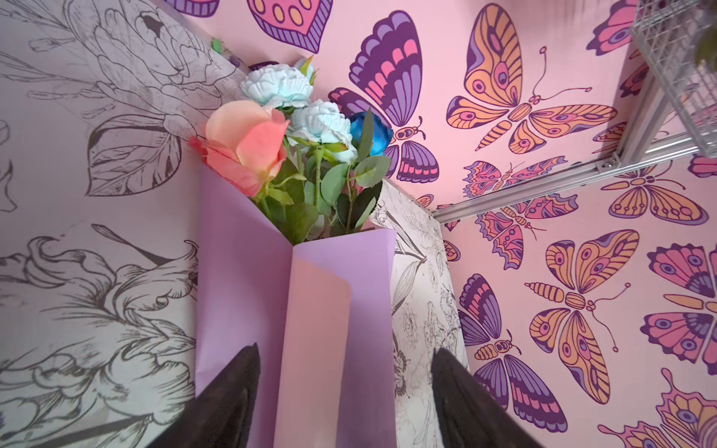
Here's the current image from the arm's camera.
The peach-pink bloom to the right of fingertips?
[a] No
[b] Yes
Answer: [a]
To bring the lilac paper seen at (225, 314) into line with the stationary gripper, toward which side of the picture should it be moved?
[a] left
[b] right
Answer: [b]
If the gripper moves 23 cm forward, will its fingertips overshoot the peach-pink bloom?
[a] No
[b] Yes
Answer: [b]
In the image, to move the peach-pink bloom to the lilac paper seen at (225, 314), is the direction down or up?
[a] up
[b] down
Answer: [b]
